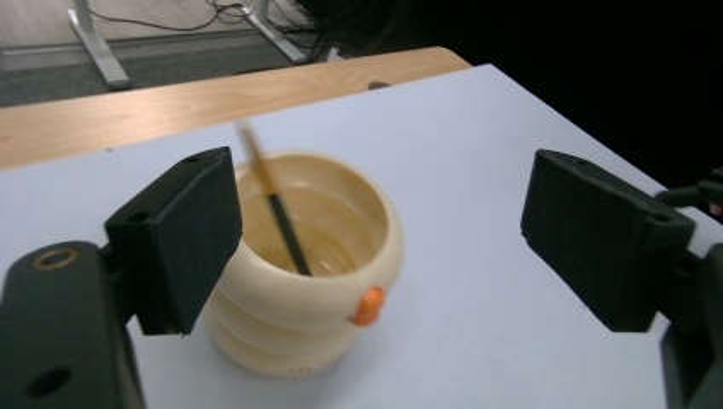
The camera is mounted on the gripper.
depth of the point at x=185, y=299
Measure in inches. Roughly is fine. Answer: Approx. 3 inches
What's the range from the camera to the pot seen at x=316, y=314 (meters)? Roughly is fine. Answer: Approx. 0.16 meters
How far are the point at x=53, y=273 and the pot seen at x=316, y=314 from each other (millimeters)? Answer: Approx. 108 millimeters
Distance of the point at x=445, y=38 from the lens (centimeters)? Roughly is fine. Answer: Approx. 161 centimeters
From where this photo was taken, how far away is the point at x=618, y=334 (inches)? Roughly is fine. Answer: Approx. 13 inches
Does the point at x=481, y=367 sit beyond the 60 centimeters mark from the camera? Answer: No
